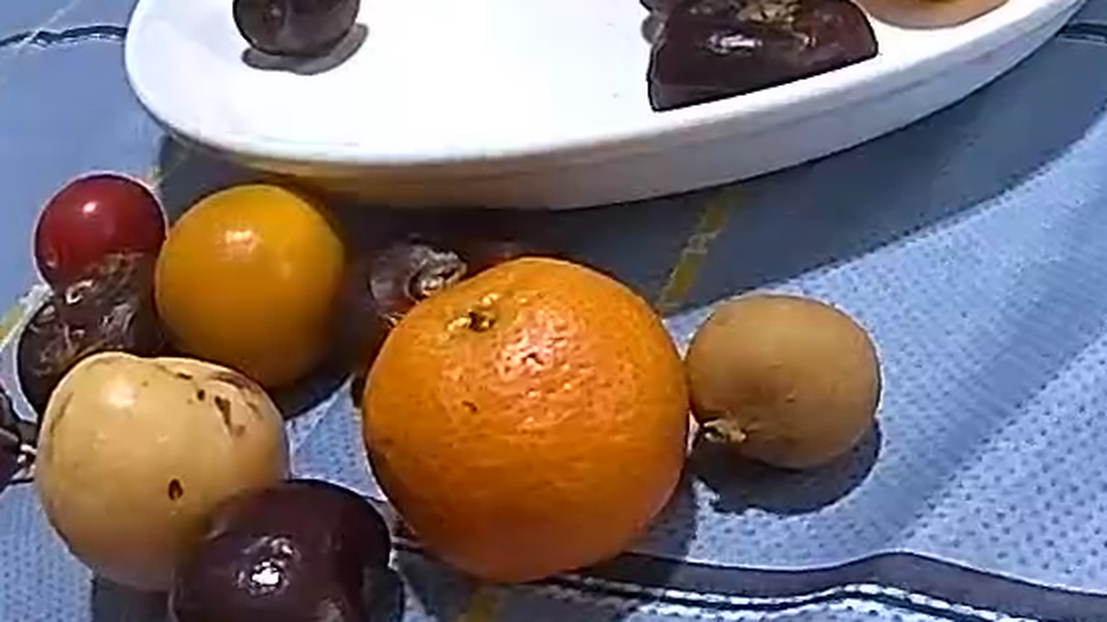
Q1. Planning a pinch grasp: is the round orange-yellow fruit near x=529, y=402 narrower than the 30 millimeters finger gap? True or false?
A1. false

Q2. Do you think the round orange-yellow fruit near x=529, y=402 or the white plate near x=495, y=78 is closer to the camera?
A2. the round orange-yellow fruit

